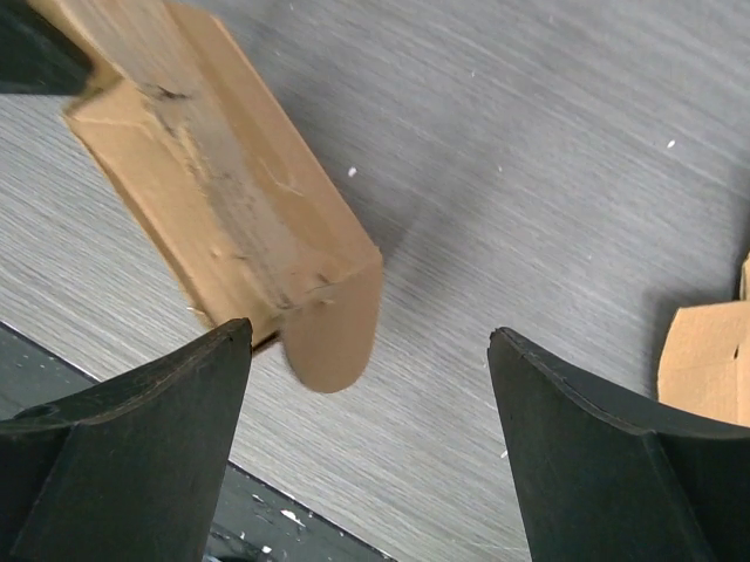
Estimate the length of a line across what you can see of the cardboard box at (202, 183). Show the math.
Real size ≈ 6.3 cm
Edge pixels: (141, 225), (291, 123)
Size in pixels = sqrt((291 - 141)^2 + (225 - 123)^2) = 181 px
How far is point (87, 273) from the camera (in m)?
0.277
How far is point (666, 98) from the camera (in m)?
0.242
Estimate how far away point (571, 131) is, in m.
0.248
